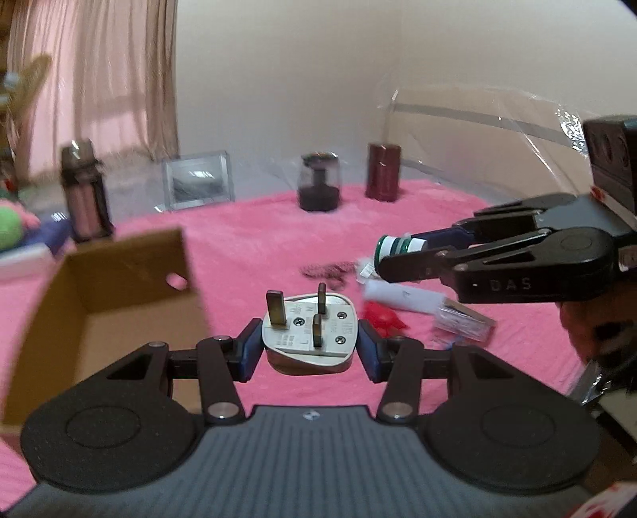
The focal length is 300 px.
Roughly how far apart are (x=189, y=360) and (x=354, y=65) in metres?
1.810

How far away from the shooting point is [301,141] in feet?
5.089

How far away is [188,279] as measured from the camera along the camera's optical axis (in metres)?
0.465

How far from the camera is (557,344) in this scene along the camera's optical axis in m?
0.350

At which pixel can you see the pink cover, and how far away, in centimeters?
[255, 243], 64.0 centimeters

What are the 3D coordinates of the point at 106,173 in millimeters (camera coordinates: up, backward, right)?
(544, -1648, -1408)

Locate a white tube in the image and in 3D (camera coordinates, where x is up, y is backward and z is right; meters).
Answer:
[402, 297], at (-0.069, -0.439, 0.141)

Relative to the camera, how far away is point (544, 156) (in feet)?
2.893

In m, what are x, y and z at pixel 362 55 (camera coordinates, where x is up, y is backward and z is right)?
(1.163, -1.465, 0.305)

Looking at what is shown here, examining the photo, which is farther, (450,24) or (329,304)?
(450,24)

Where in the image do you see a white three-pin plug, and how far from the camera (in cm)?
(309, 339), 13.3 cm

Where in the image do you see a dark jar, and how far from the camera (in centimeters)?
[319, 181], 82.0 centimeters

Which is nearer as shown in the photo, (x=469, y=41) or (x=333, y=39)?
(x=469, y=41)

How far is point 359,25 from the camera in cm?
137.2

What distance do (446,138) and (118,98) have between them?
83.73 inches

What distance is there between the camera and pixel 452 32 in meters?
1.146

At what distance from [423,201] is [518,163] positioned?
55.5 cm

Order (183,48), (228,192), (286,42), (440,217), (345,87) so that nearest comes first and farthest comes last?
(440,217)
(228,192)
(183,48)
(286,42)
(345,87)

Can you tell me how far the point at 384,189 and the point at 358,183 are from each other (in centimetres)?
20.2

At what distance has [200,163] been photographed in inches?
34.70

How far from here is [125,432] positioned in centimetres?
4.5

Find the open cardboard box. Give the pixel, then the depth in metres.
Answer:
(120, 287), 0.409 metres

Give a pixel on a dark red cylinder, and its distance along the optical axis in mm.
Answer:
(383, 171), 903 mm
